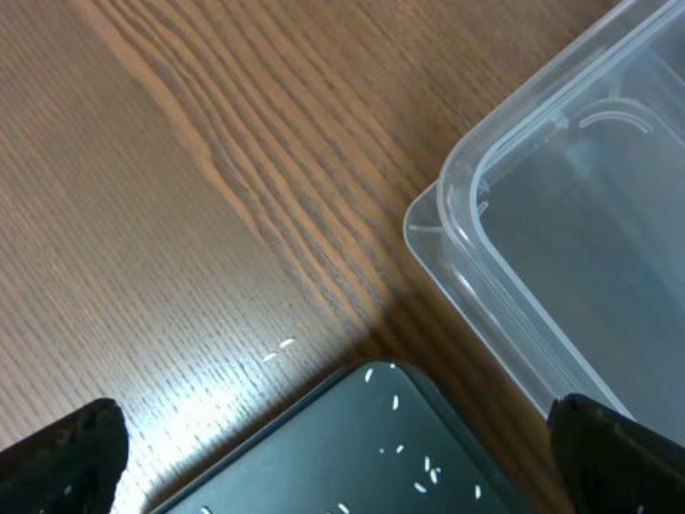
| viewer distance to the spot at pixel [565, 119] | 21.8 cm |
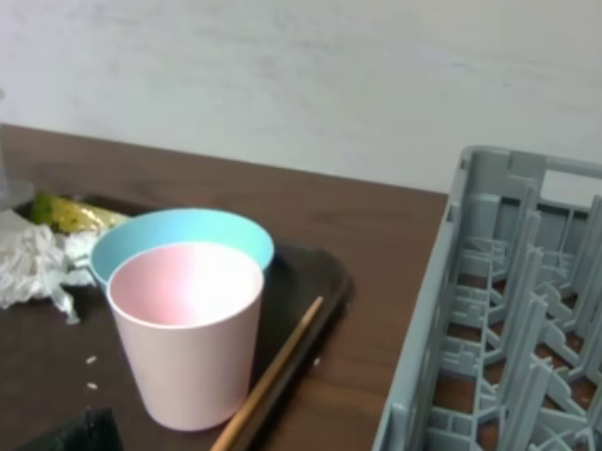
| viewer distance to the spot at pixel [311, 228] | 52.0 cm |
